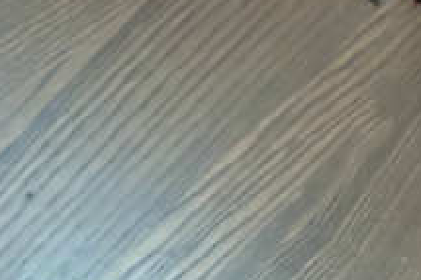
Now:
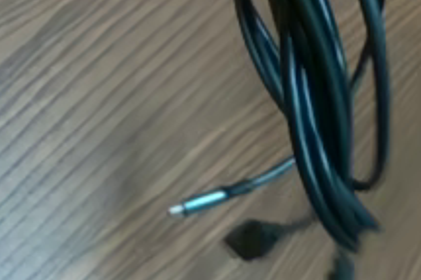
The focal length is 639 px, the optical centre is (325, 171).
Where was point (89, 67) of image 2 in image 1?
[171, 51]
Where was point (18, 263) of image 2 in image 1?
[117, 219]
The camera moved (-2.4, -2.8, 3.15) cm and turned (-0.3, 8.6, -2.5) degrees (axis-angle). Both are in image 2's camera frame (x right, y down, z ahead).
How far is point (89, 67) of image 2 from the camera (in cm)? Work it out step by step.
Same point in image 1: (171, 51)
Lens distortion: small
Corrected for the turn = (171, 51) rotated by (0.3, -8.6, 2.5) degrees = (71, 32)
Disparity in y = 32 - 67 = -35 px
Pixels from centre = 32 - 171 = -139 px
Depth = (focal length * move down - pixels from centre * move ahead) / disparity = (639 * (-2.8) - (-139) * 3.15) / (-35) = (-1789.2 - (-437.85)) / (-35) = -1351.35 / (-35) = 38.6 cm
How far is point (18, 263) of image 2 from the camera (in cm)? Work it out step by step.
Same point in image 1: (117, 219)
Lens distortion: small
Corrected for the turn = (117, 219) rotated by (0.3, -8.6, 2.5) degrees = (3, 207)
Disparity in y = 207 - 263 = -56 px
Pixels from centre = 207 - 171 = 36 px
Depth = (focal length * move down - pixels from centre * move ahead) / disparity = (639 * (-2.8) - 36 * 3.15) / (-56) = (-1789.2 - 113.4) / (-56) = -1902.6 / (-56) = 34.0 cm
